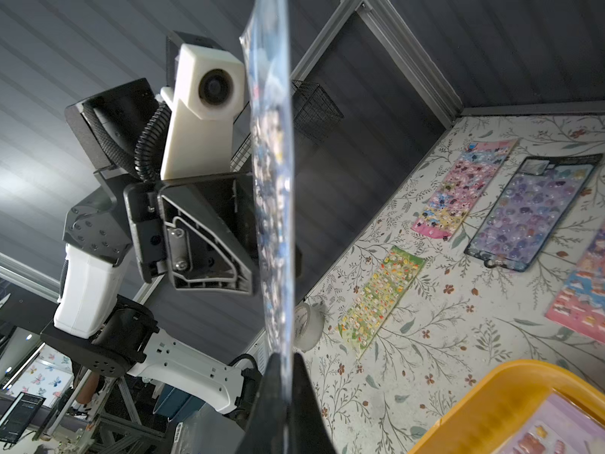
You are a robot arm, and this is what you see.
1. Quick one: depth of the surface at (171, 48)? Use mm.
127 millimeters
2. is the camera less than 410 millimeters away from the surface at (430, 146)
(yes/no)
No
3. Where along the depth axis is the surface at (428, 390), counting from the camera? Use mm.
382 millimeters
4. So how far away from us is the surface at (369, 86) in this picture? Use mm.
658 millimeters
5. Please tell me the depth of the surface at (297, 402) as seen from the camera. Use mm.
67 millimeters
6. camera distance: the surface at (391, 279) less than the surface at (528, 190)? (yes/no)
No
7. distance the surface at (369, 86) and the surface at (430, 146)
Use mm.
245 millimeters
